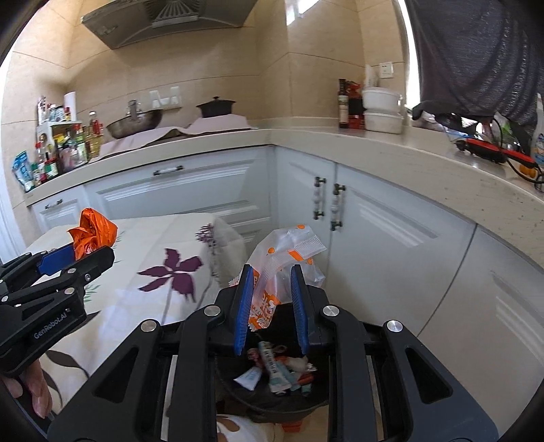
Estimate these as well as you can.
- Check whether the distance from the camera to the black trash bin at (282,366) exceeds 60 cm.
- Nope
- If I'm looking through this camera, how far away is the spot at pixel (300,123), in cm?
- Approx. 84.3 cm
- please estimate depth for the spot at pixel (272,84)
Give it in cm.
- Approx. 93.1 cm
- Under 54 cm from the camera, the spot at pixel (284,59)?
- Nope
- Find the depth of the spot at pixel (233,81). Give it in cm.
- Approx. 108.5 cm
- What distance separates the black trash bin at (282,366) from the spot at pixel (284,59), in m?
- Approx. 1.114 m
